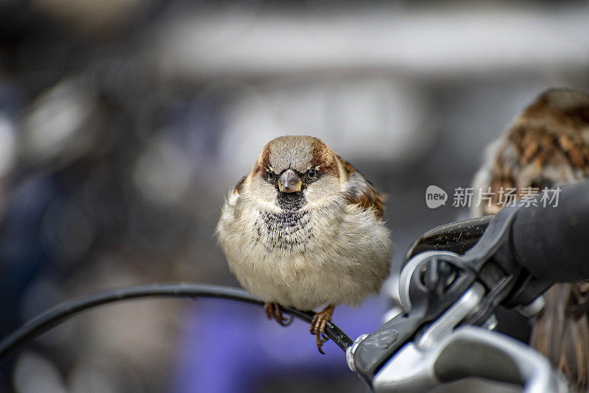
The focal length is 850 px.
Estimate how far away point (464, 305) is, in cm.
31.1
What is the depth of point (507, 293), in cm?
32.4
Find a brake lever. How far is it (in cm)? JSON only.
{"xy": [454, 287], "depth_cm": 31.1}
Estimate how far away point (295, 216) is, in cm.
45.2
